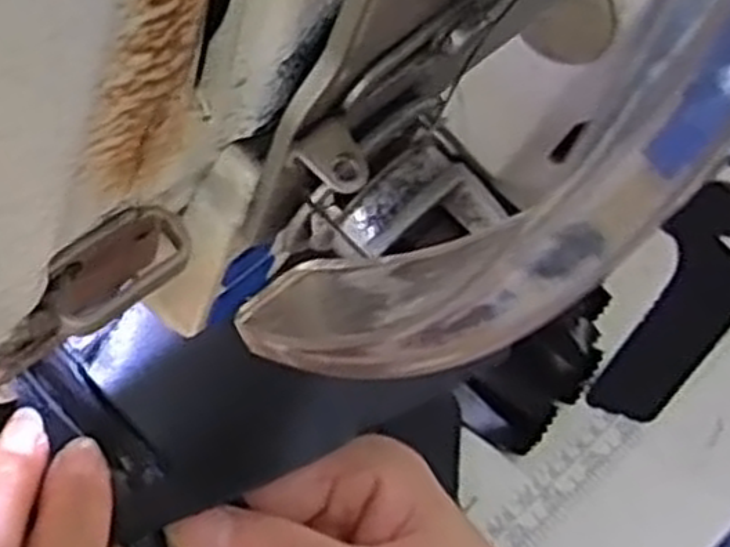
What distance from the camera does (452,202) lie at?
13.9cm

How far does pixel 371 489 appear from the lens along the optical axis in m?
0.257

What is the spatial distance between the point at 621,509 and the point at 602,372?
63 millimetres

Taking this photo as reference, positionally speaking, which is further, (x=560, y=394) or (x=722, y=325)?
(x=722, y=325)

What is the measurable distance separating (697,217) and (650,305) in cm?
6.2

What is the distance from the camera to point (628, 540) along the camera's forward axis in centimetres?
44.9

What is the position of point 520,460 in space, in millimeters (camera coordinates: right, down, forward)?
(67, 83, 460)

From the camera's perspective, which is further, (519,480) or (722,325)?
(722,325)

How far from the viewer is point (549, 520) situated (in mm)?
450

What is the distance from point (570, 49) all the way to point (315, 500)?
0.224 metres

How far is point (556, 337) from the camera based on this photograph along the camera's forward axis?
45.7 cm

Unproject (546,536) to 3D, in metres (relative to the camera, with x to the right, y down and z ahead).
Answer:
(0.076, 0.113, 0.445)

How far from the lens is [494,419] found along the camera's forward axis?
464mm

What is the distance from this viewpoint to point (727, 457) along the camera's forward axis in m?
0.476

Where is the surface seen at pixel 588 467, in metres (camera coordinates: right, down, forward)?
(0.097, 0.086, 0.465)

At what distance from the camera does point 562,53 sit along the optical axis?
0.407 meters

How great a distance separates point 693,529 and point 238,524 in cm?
27.9

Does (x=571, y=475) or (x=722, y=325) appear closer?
(x=571, y=475)

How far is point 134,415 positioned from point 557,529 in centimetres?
25.9

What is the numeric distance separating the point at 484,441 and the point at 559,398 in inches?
1.50

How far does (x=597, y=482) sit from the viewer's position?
462mm
